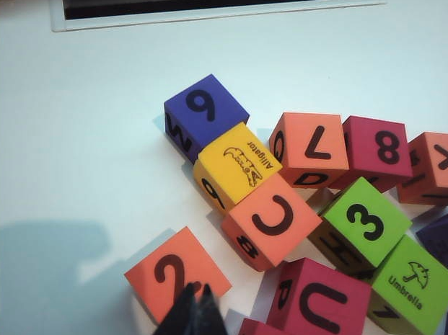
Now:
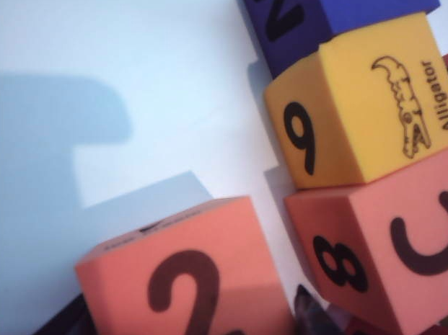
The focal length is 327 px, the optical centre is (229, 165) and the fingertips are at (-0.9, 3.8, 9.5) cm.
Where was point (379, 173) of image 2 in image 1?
[240, 198]
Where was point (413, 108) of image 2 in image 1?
[248, 165]
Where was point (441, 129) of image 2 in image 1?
[265, 168]
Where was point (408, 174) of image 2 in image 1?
[255, 193]
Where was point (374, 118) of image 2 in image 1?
[231, 175]
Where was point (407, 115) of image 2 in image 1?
[247, 169]
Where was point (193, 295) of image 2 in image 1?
[174, 272]
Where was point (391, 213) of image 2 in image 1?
[250, 213]
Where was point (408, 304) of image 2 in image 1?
[271, 250]
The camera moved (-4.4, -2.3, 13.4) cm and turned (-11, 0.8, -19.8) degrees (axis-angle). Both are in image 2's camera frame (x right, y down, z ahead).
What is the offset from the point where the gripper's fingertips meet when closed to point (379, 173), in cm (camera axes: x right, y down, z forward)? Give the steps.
Match in image 1: (240, 198)
Lens distortion: small
Without the rotation = (240, 198) rotated by (11, -0.8, 19.8) degrees = (234, 137)
Disparity in x = 234 - 379 = -145 px
Pixels from centre = 234 - 229 = 5 px
Depth = (focal length * move right - pixels from centre * move ahead) / disparity = (327 * (-4.4) - 5 * 13.4) / (-145) = (-1438.8 - 67) / (-145) = -1505.8 / (-145) = 10.4 cm
Right of the camera = (x - centre x) * depth / focal length = (379 - 229) * 10.4 / 327 = 4.8 cm
Down from the camera = (y - centre y) * depth / focal length = (173 - 165) * 10.4 / 327 = 0.3 cm
Offset = (right, down, depth) - fingertips = (4.8, 0.3, 10.4) - (-0.9, 3.8, 9.5) = (5.7, -3.5, 0.9) cm
Between the fingers? no
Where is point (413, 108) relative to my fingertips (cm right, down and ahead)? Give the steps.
Match in image 1: (248, 165)
Lens distortion: small
Without the rotation = (248, 165) rotated by (11, -0.8, 19.8) degrees = (254, 109)
Disparity in x = 254 - 413 = -159 px
Pixels from centre = 254 - 229 = 25 px
Depth = (focal length * move right - pixels from centre * move ahead) / disparity = (327 * (-4.4) - 25 * 13.4) / (-159) = (-1438.8 - 335) / (-159) = -1773.8 / (-159) = 11.2 cm
Right of the camera = (x - centre x) * depth / focal length = (413 - 229) * 11.2 / 327 = 6.3 cm
Down from the camera = (y - centre y) * depth / focal length = (108 - 165) * 11.2 / 327 = -2.0 cm
Offset = (right, down, depth) - fingertips = (6.3, -2.0, 11.2) - (-0.9, 3.8, 9.5) = (7.2, -5.8, 1.7) cm
Between the fingers? no
